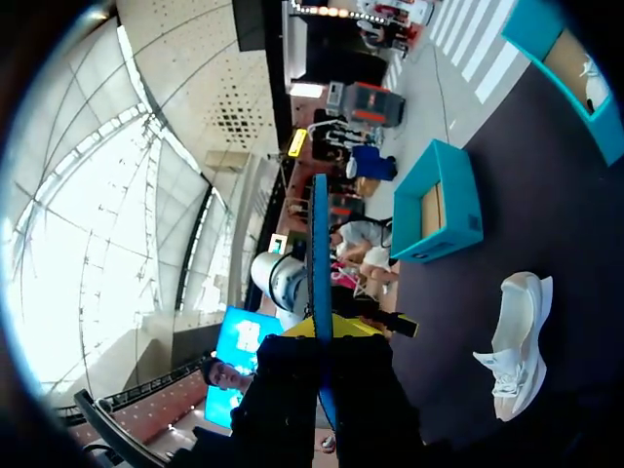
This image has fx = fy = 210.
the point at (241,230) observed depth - 6.12 m
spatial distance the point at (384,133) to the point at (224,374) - 5.39 m
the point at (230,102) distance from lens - 4.48 m
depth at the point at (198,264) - 5.21 m
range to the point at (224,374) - 0.82 m
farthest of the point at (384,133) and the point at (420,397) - the point at (384,133)
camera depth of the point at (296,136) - 5.82 m
